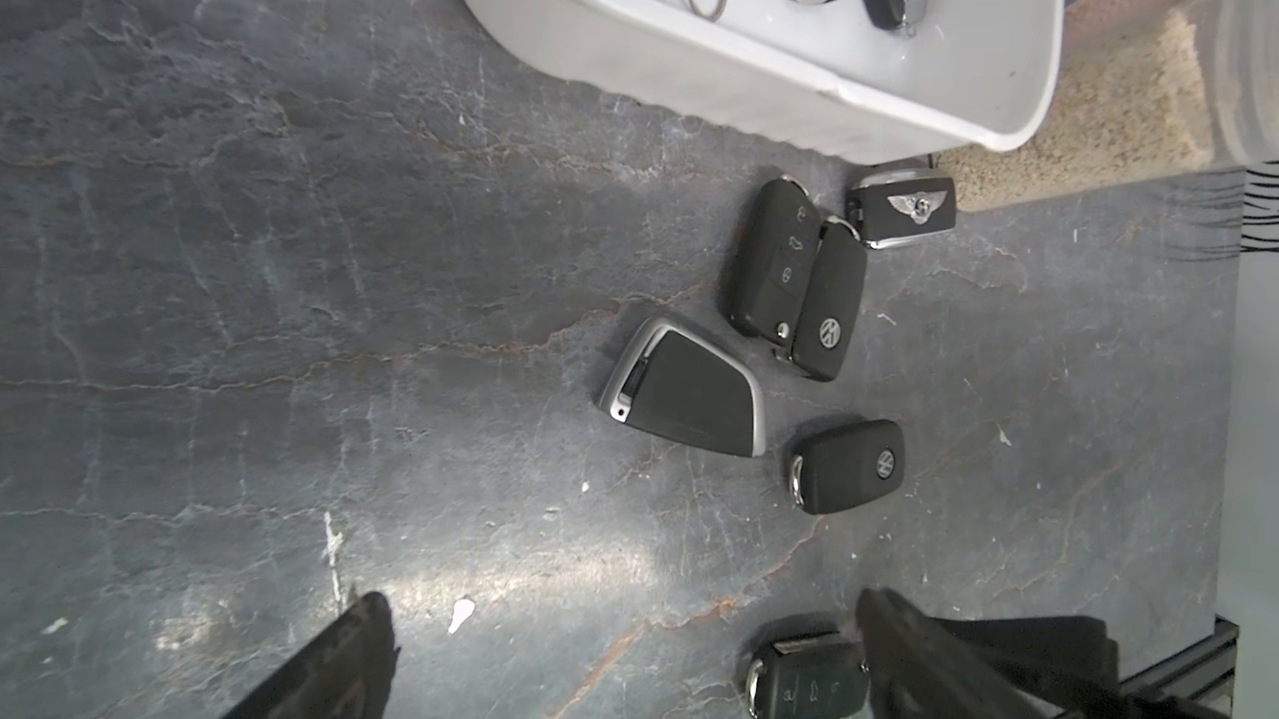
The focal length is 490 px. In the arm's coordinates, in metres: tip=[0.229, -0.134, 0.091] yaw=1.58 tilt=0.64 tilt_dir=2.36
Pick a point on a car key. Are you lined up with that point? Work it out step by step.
Car key: at (804, 684)
Where the gripper would land, going straight down: (507, 480)
Gap right in the image: about 0.128 m
Gap up in the image: about -0.101 m
Image right, in the arm's axes = (cos(yaw), sin(yaw)) = (cos(1.58), sin(1.58)) = (-0.009, 1.000)
Image up, in the arm's axes = (-sin(yaw), cos(yaw)) = (-1.000, -0.009)
Move = gap right * image right + gap up * image up = 0.128 * (-0.009, 1.000) + (-0.101) * (-1.000, -0.009) = (0.100, 0.129) m
Goal = tip + move = (0.229, -0.134) + (0.100, 0.129) = (0.329, -0.005) m
Length of the move = sqrt(0.100^2 + 0.129^2) = 0.163 m
Lined up (within 0.02 m)? 0.163 >= 0.02, so no
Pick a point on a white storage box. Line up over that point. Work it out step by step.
White storage box: at (789, 73)
Where the gripper would land, going straight down: (507, 480)
Gap right in the image: about 0.061 m
Gap up in the image: about 0.116 m
Image right, in the arm's axes = (cos(yaw), sin(yaw)) = (cos(1.58), sin(1.58)) = (-0.009, 1.000)
Image up, in the arm's axes = (-sin(yaw), cos(yaw)) = (-1.000, -0.009)
Move = gap right * image right + gap up * image up = 0.061 * (-0.009, 1.000) + 0.116 * (-1.000, -0.009) = (-0.117, 0.060) m
Goal = tip + move = (0.229, -0.134) + (-0.117, 0.060) = (0.112, -0.074) m
Length of the move = sqrt((-0.117)^2 + 0.060^2) = 0.131 m
Already lined up (within 0.02 m)? 0.131 >= 0.02, so no
